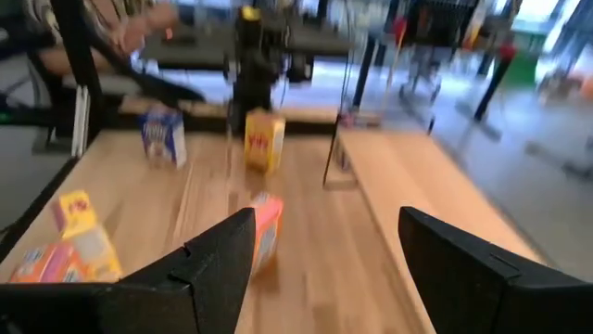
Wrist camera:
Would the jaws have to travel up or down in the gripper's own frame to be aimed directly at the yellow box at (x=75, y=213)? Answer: down
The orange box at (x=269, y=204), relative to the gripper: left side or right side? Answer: left
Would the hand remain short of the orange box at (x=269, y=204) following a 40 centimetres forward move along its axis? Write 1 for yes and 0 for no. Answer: 0
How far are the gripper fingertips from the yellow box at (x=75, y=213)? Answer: 38.8 centimetres
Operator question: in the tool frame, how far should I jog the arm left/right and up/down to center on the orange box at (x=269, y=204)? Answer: left by 5.7 centimetres, down by 14.4 centimetres
